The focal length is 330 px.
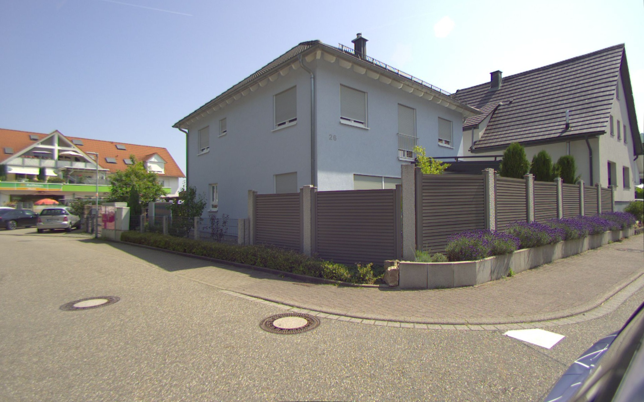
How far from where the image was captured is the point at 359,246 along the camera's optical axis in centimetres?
708

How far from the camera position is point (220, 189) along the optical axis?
614 inches

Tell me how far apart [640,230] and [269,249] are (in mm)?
15985

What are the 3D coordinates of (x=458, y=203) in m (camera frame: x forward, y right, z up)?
(7.08, 3.00, -0.13)

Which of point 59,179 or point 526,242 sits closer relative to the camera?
point 526,242

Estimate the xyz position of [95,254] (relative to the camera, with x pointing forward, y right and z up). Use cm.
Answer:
(1071, -714, -176)

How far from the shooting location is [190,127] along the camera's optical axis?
731 inches

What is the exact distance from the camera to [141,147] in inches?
2277

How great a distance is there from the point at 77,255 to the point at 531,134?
20653mm

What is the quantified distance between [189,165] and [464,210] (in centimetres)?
1551

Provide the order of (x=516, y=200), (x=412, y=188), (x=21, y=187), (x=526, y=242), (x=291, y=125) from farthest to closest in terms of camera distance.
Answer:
(x=21, y=187) → (x=291, y=125) → (x=516, y=200) → (x=526, y=242) → (x=412, y=188)

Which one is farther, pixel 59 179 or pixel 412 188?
pixel 59 179

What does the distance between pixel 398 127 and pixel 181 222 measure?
31.3ft

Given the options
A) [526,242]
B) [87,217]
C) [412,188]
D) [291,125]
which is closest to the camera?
[412,188]

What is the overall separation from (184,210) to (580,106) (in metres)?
19.8

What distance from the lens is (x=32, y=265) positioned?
859 cm

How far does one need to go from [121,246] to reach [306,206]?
372 inches

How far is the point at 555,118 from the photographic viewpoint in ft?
57.6

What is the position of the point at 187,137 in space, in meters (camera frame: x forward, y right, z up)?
(18.69, -7.30, 3.23)

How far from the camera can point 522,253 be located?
686 cm

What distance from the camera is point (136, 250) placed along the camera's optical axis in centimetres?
1182

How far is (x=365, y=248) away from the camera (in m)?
7.00

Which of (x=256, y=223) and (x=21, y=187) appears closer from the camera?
(x=256, y=223)
